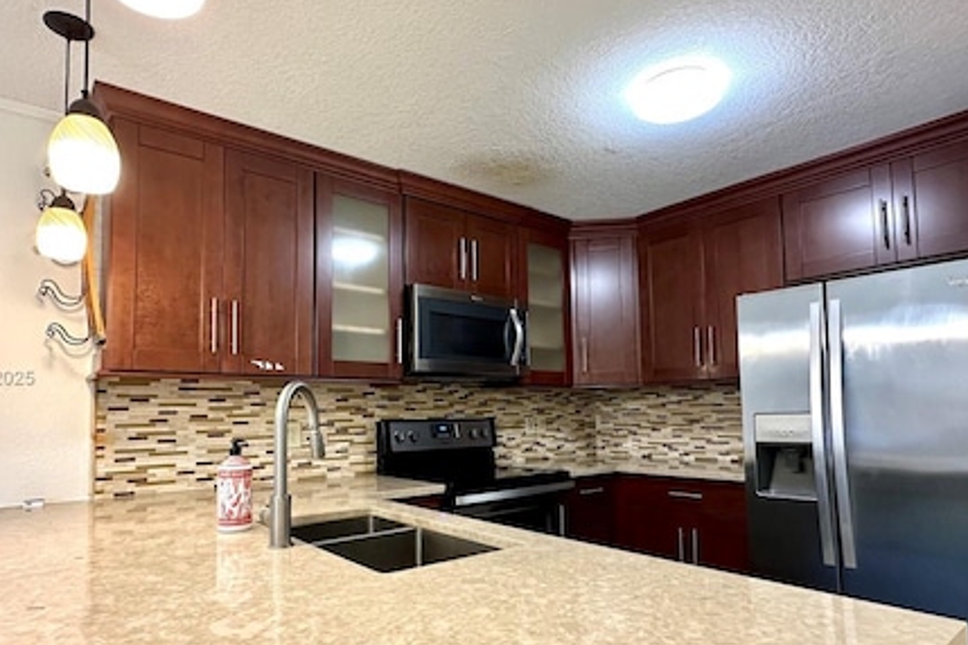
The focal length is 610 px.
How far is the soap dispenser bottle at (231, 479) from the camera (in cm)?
149.4
